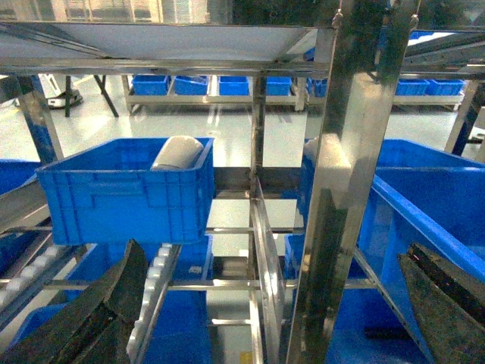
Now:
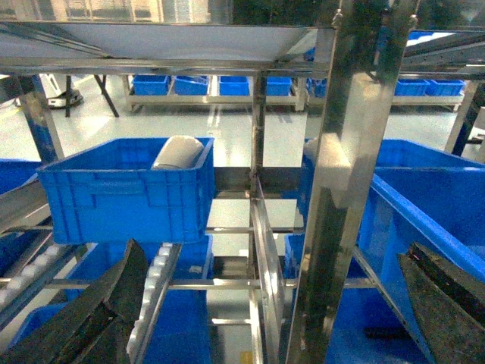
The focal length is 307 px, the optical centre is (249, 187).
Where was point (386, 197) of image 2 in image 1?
[387, 198]
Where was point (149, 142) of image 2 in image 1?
[149, 142]
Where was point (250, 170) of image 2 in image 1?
[250, 170]
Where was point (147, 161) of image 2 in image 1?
[146, 161]
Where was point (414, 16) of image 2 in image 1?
[415, 16]
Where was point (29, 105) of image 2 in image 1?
[28, 106]
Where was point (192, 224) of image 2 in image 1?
[191, 224]
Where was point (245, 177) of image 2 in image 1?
[245, 178]
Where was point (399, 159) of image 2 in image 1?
[399, 159]
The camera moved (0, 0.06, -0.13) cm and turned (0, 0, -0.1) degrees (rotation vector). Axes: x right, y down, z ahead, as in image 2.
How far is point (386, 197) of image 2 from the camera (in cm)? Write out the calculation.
Match in image 1: (387, 198)
Lens distortion: small
Corrected for the turn = (387, 198) rotated by (0, 0, 0.1) degrees = (387, 198)
Shift in x = 387 - 386 = 1 px, too small to triangulate
Depth by eye ~ 47.5 cm
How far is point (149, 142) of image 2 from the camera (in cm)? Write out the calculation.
Match in image 1: (149, 142)
Lens distortion: small
Corrected for the turn = (149, 142) rotated by (0, 0, 0.1) degrees = (149, 142)
Shift in x = 149 - 149 = 0 px, too small to triangulate
Depth by eye ~ 100.7 cm
